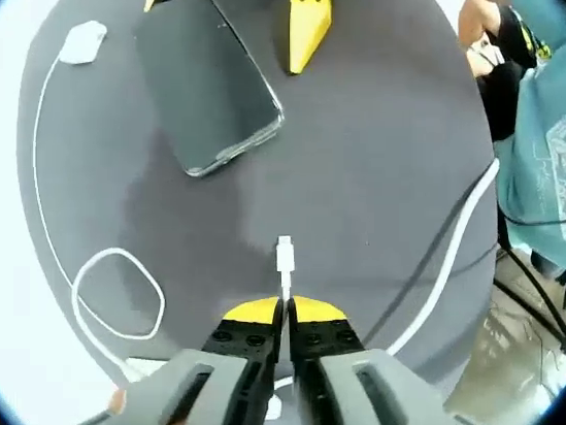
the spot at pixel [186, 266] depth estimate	6.1 inches
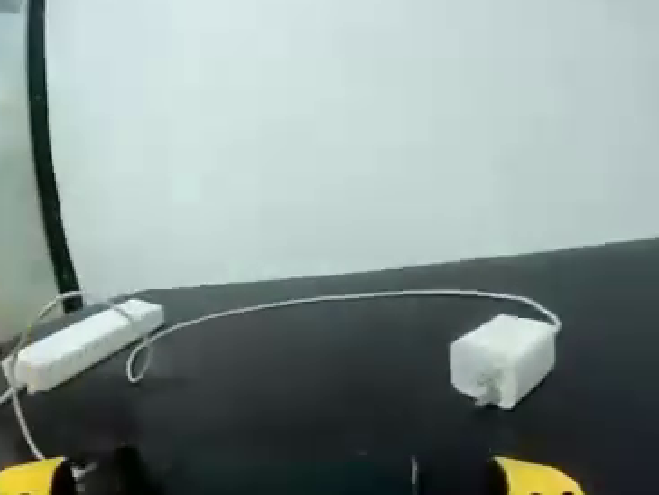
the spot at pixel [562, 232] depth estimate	18.0 inches
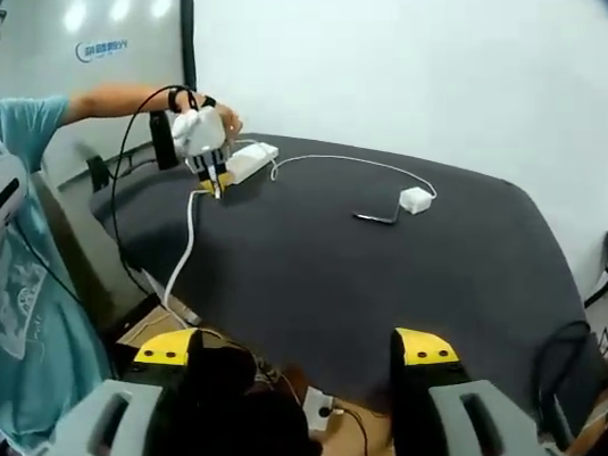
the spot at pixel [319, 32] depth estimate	23.2 inches
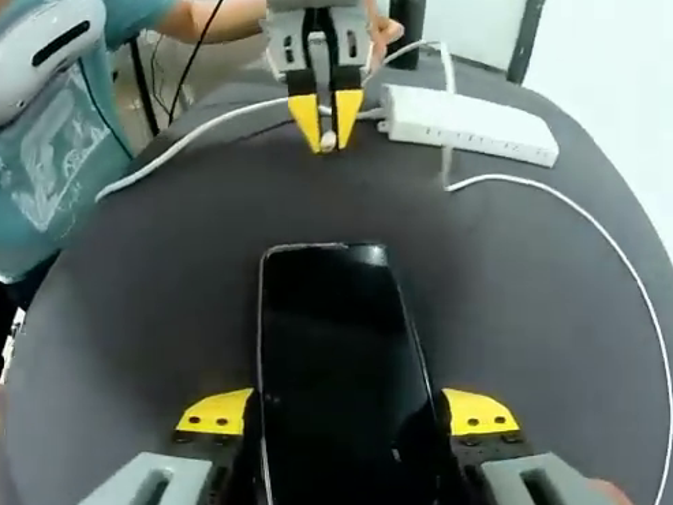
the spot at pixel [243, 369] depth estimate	4.9 inches
